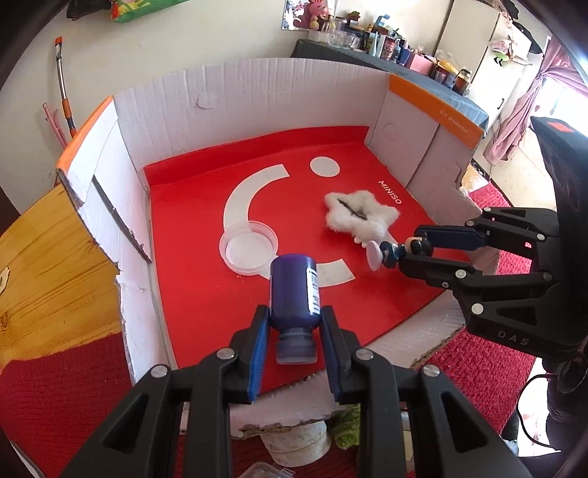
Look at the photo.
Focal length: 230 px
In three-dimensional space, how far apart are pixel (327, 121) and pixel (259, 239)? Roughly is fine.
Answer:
155 mm
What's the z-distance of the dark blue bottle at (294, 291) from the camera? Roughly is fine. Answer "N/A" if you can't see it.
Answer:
110 mm
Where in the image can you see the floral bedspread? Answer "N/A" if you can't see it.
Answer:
N/A
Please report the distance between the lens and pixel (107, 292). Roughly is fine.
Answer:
136 mm
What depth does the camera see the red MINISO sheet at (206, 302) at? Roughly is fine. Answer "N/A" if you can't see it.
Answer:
139 mm
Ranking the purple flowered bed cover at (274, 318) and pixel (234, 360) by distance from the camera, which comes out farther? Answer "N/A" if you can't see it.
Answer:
N/A
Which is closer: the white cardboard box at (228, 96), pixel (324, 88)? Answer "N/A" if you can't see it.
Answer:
the white cardboard box at (228, 96)
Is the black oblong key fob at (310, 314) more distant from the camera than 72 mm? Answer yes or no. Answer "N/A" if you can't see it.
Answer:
N/A
